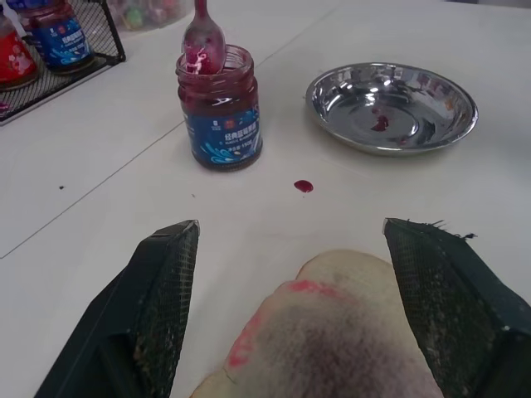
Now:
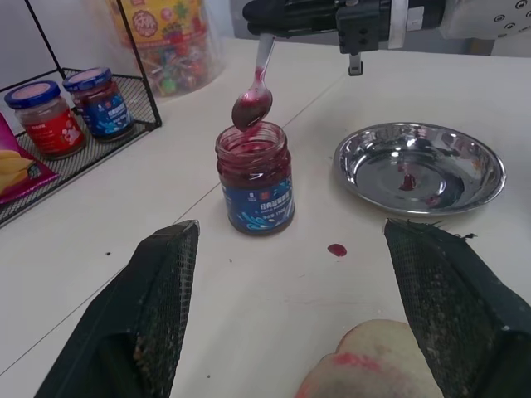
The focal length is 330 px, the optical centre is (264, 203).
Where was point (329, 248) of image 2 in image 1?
[296, 184]
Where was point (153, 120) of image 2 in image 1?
[115, 53]
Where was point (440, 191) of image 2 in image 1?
[412, 133]
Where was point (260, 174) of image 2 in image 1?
[224, 100]
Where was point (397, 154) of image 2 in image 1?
[371, 96]
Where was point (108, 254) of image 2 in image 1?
[61, 187]
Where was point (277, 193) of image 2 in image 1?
[243, 122]
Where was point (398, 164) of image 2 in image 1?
[372, 106]
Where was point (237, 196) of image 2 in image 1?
[200, 124]
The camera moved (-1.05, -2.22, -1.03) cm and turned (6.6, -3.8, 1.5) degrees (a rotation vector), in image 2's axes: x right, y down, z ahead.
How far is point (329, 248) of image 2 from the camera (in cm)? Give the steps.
Match in image 1: (296, 184)
Lens distortion: small
Without the rotation = (296, 184) rotated by (-6.6, 3.8, -1.5) degrees = (318, 221)
Shift in y = 221 - 248 = -27 px
Pixels from centre = 221 - 203 = 18 px
Depth = (focal length · move down - pixels from centre · move ahead) / shift = (330 · (-2.22) - 18 · (-1.03)) / (-27) = (-732.6 - (-18.54)) / (-27) = -714.06 / (-27) = 26.4 cm
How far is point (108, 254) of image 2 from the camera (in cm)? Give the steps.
Match in image 1: (61, 187)
Lens distortion: small
Without the rotation = (61, 187) rotated by (-6.6, 3.8, -1.5) degrees = (90, 230)
Shift in y = 230 - 254 = -24 px
Pixels from centre = 230 - 203 = 27 px
Depth = (focal length · move down - pixels from centre · move ahead) / shift = (330 · (-2.22) - 27 · (-1.03)) / (-24) = (-732.6 - (-27.81)) / (-24) = -704.79 / (-24) = 29.4 cm
